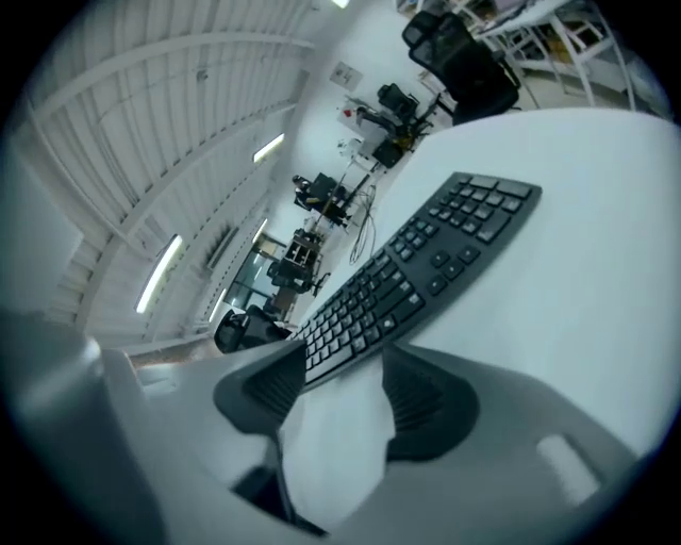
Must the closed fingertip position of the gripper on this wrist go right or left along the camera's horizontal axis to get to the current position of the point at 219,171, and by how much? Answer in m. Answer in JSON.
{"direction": "left", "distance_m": 2.292}

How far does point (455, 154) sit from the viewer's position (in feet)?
0.72

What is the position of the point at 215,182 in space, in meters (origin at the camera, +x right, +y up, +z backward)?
(-2.416, 1.594, -2.360)

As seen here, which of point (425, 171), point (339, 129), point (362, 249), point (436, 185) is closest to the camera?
point (436, 185)

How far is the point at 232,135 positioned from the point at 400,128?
2605 millimetres

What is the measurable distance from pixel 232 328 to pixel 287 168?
5.02 m

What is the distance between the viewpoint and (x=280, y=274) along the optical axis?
2.65m

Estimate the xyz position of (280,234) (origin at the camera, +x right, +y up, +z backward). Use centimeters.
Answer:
(-213.8, 109.3, -519.8)

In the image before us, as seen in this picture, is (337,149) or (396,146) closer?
(396,146)

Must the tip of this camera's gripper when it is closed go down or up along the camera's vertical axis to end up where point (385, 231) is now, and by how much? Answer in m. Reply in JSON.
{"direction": "up", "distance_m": 0.131}

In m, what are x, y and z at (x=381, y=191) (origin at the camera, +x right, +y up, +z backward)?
(0.691, 1.379, -2.729)

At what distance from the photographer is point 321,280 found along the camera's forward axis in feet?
10.61

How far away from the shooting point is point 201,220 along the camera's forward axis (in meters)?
2.53

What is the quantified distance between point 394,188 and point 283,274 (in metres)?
2.58

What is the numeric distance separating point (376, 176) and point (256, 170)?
3115 millimetres

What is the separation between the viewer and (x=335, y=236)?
14.204 feet

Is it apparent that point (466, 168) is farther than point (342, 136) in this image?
No

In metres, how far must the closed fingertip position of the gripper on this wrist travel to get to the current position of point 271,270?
2.78

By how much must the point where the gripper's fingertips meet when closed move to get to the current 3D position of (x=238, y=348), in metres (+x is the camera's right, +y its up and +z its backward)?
(-0.558, -0.389, -0.620)

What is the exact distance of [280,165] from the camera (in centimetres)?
433.3

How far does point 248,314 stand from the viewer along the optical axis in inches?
37.80

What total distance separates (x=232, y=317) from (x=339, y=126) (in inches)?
165.87

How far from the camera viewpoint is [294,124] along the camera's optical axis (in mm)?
3221

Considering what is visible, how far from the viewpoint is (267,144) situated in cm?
274.9

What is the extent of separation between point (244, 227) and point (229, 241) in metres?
1.10

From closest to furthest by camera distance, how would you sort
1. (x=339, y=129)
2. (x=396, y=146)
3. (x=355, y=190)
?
(x=396, y=146), (x=339, y=129), (x=355, y=190)

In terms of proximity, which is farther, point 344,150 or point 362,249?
point 344,150
